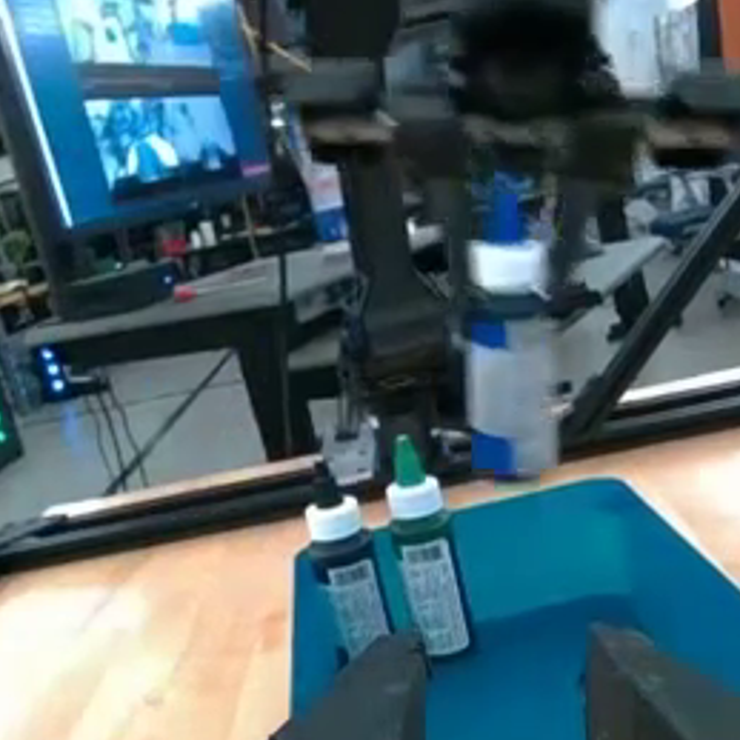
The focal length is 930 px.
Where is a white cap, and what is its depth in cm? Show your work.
Position in the image: (507, 264)
Edge pixels: (470, 267), (544, 267)
Apparent size = 544 - 470 = 74 px
Actual size ≈ 2.9 cm
Depth = focal length * actual size / apparent size = 930 * 2.9 / 74 = 36.4 cm
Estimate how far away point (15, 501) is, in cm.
344.7
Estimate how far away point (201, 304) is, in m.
1.220
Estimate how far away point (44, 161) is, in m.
1.156
